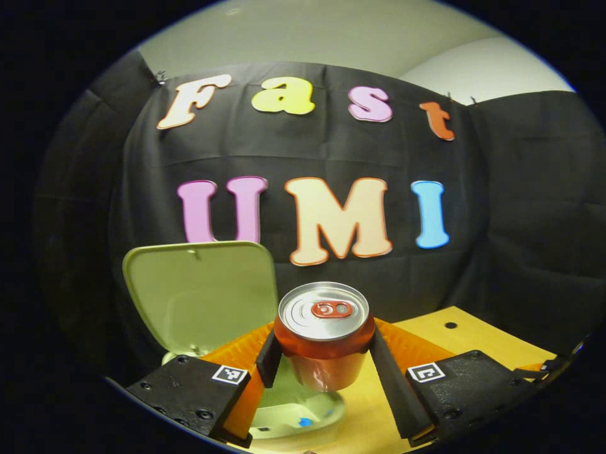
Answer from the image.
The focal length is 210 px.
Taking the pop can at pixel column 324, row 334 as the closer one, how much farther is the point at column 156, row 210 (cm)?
45.5
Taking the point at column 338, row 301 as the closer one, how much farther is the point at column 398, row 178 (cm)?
52.0
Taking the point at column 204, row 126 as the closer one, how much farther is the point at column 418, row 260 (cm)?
11.2
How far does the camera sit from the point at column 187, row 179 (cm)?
54.8
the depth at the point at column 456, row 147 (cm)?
65.0
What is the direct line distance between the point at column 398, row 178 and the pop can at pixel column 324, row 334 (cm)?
67.7
